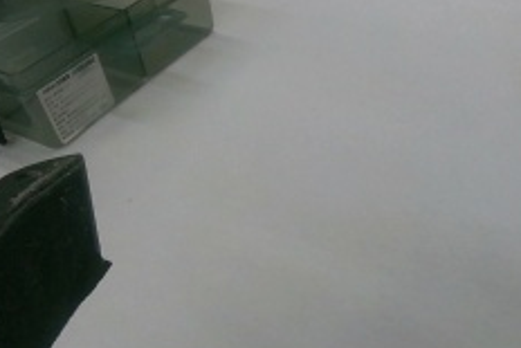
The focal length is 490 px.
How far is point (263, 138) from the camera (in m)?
0.23
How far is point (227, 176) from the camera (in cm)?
21.0
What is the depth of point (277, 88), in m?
0.26
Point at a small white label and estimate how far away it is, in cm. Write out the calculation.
Location: (77, 97)
Opposite edges: (50, 118), (104, 81)
Apparent size = √((104 − 50)² + (118 − 81)²) = 65 px
Real size ≈ 3.2 cm
Depth = focal length × real size ÷ apparent size = 490 × 3.2 ÷ 65 = 24.1 cm
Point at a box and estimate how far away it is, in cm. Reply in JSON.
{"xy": [21, 19], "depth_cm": 24.2}
